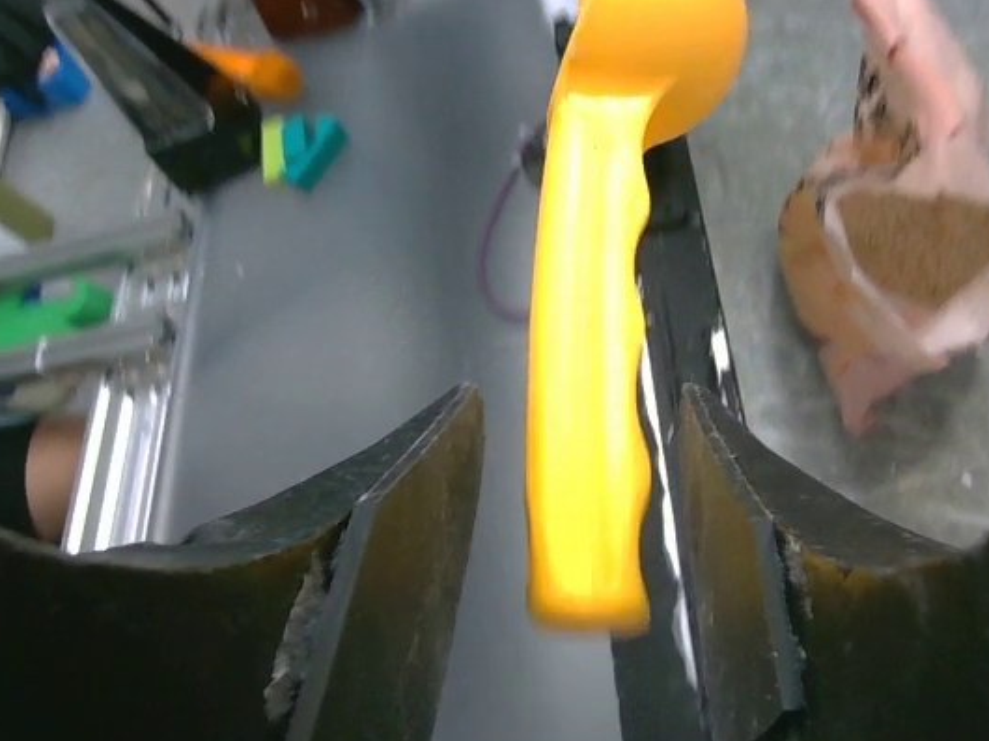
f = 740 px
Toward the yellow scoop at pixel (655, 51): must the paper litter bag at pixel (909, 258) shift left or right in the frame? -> left
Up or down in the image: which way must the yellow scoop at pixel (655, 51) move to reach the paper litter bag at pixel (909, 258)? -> down
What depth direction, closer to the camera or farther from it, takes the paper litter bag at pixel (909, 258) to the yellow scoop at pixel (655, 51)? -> closer
